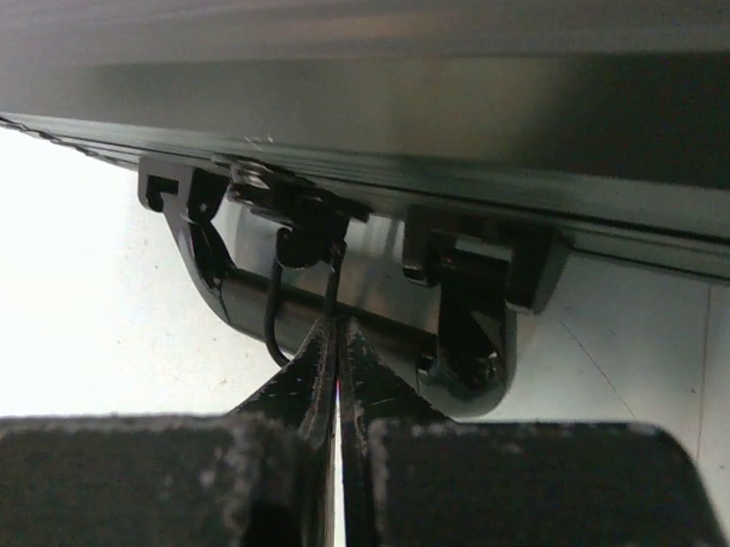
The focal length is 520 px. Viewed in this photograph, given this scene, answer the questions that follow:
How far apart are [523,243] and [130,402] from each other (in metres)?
0.22

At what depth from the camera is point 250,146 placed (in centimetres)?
10.8

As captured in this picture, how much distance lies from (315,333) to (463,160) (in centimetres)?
6.5

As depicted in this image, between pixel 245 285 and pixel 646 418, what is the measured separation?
133mm

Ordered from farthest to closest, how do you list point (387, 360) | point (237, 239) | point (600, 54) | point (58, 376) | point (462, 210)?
point (58, 376)
point (237, 239)
point (387, 360)
point (462, 210)
point (600, 54)

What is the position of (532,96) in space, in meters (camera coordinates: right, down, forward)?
(0.021, -0.022, 0.066)

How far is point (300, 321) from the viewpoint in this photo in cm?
17.3

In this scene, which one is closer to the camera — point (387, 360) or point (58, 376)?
point (387, 360)

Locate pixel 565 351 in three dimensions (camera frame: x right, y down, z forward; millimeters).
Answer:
(57, 22, 150)

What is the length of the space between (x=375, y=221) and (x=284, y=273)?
0.04 metres

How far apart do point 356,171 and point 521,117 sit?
0.139 feet

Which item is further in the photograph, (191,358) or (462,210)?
(191,358)

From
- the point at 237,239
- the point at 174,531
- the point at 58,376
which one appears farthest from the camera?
the point at 58,376

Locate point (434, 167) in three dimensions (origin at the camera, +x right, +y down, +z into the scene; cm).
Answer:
(1.1, -1.7, 8.4)

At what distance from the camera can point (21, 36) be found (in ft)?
0.50

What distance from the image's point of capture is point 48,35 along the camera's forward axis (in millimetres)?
141

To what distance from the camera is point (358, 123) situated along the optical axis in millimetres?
83

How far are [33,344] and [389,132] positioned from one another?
325mm

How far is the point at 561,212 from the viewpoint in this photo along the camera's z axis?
0.09m

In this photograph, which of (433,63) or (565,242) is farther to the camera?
(565,242)

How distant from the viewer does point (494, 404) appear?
0.466 ft

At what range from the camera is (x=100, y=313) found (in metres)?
0.28

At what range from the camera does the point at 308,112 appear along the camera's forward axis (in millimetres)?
89
